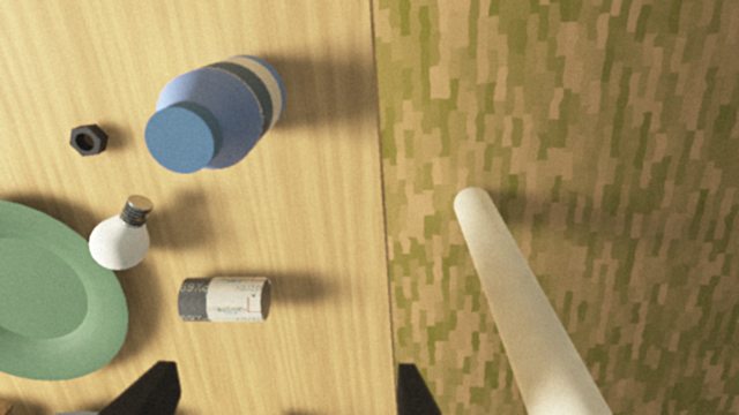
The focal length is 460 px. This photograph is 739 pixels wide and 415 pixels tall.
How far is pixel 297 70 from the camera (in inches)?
11.60

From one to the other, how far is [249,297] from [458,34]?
826 millimetres

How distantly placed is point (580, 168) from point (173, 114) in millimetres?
1074

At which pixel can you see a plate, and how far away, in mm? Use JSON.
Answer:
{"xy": [54, 300], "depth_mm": 368}

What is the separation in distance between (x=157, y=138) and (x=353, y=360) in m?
0.263

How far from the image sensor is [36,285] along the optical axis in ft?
1.188

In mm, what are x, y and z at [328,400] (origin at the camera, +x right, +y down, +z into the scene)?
(-37, 173, 411)

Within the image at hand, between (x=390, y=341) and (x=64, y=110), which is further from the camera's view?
(x=390, y=341)

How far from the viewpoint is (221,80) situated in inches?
8.63

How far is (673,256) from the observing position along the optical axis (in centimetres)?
118.3

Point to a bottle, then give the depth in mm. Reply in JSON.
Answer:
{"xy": [215, 114], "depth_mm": 209}

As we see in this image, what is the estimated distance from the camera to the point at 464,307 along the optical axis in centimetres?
126.2

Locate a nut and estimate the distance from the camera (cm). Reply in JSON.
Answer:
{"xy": [81, 143], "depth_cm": 31.2}

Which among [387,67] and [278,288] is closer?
[278,288]

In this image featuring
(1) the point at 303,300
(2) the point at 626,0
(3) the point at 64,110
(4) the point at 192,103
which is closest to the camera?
(4) the point at 192,103

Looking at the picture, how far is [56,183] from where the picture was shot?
0.331 meters

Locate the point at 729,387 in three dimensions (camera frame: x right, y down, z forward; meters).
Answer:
(1.066, 0.536, 1.359)

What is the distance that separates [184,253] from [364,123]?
172 mm

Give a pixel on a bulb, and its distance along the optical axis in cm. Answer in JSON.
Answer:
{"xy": [122, 235], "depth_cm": 31.2}

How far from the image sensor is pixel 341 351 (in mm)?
388

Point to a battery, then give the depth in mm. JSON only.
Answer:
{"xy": [224, 300], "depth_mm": 332}

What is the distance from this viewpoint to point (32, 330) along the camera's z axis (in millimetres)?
381
